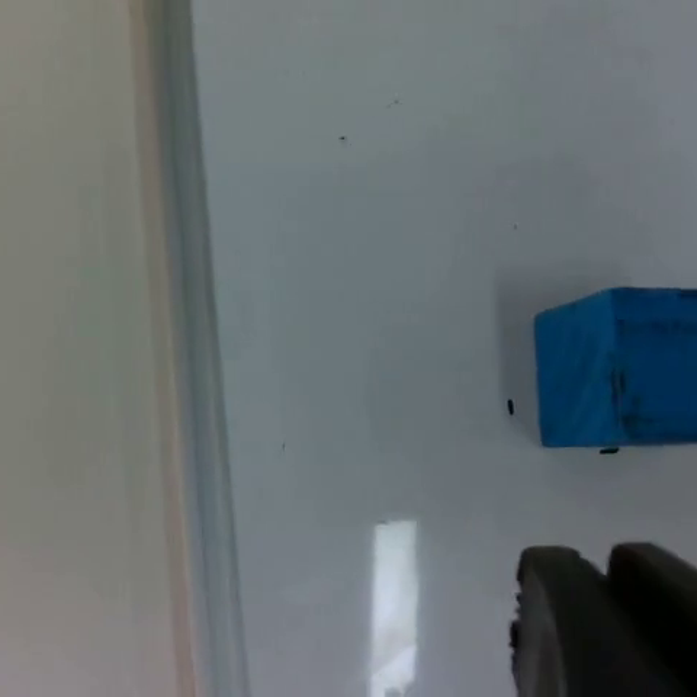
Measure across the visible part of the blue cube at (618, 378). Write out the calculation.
Actual size: about 5.0 cm
Edge pixels: (618, 288), (618, 446)
Size in the image = 446 - 288 = 158 px
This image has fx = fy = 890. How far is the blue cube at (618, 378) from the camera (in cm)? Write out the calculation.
Distance = focal length * actual size / size in the image = 890 * 5.0 / 158 = 28.2 cm
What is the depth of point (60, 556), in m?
0.29
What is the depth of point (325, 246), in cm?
32.6
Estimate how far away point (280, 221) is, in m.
0.33
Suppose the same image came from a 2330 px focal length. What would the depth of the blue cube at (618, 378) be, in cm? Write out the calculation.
Distance = focal length * actual size / size in the image = 2330 * 5.0 / 158 = 73.7 cm
